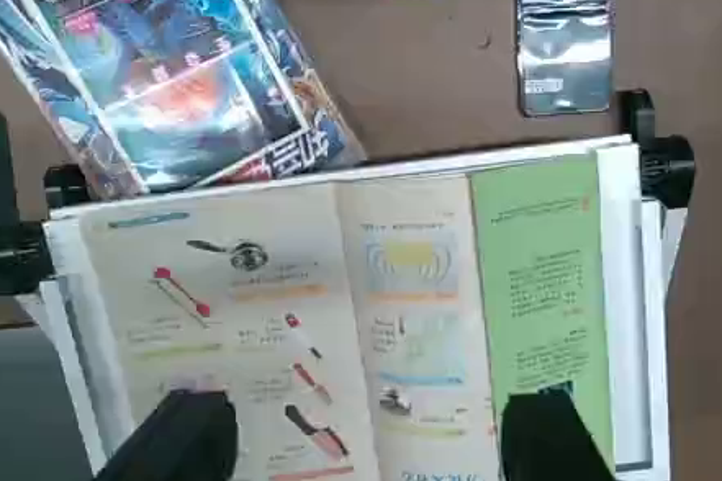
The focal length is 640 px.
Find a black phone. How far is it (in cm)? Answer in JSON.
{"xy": [564, 28], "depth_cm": 51.1}
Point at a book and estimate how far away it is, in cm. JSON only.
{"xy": [367, 318], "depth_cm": 41.9}
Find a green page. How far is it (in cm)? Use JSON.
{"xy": [534, 208], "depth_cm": 39.4}
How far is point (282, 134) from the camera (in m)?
0.52
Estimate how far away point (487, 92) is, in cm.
52.7
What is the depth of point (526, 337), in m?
0.41
